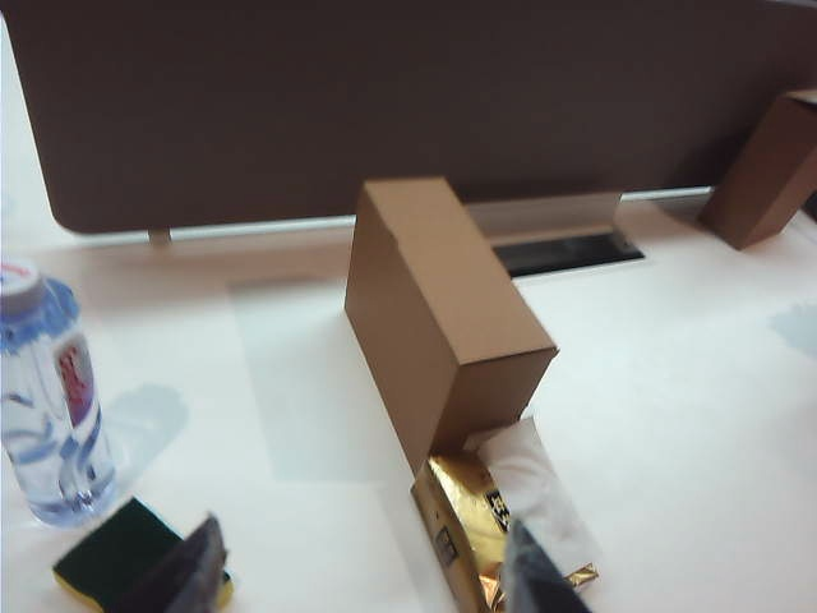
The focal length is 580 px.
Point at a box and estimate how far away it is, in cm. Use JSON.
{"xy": [442, 318], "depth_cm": 45.4}
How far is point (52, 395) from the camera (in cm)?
35.4
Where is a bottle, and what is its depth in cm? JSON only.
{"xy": [49, 396], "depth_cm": 35.2}
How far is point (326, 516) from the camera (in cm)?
50.3
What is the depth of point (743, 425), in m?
0.698
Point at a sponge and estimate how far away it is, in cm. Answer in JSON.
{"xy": [121, 554], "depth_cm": 41.9}
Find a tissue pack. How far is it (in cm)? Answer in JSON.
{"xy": [479, 522], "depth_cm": 46.2}
